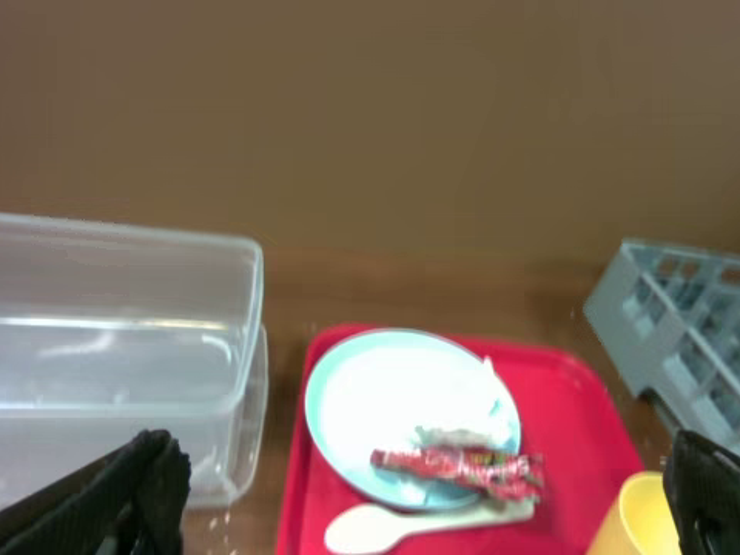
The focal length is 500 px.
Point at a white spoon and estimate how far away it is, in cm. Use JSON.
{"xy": [366, 529], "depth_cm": 34.2}
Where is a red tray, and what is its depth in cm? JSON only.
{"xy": [574, 432], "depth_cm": 46.5}
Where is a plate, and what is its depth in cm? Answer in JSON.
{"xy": [396, 376], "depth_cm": 46.6}
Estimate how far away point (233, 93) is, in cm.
50.4
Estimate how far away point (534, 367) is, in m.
0.527
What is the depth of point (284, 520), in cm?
33.0
